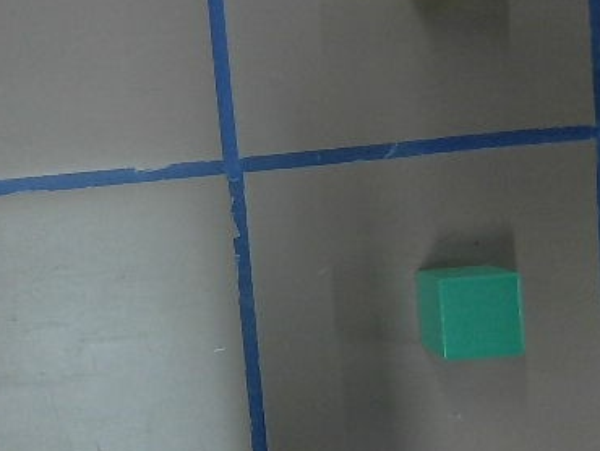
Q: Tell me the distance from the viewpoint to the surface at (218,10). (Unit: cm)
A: 47.6 cm
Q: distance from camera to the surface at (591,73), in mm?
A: 509 mm
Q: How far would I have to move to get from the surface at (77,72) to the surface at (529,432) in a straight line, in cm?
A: 37.8 cm
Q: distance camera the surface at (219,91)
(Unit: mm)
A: 479 mm
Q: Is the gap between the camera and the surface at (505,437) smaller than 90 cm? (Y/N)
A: Y
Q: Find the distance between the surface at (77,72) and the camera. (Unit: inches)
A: 18.4 in
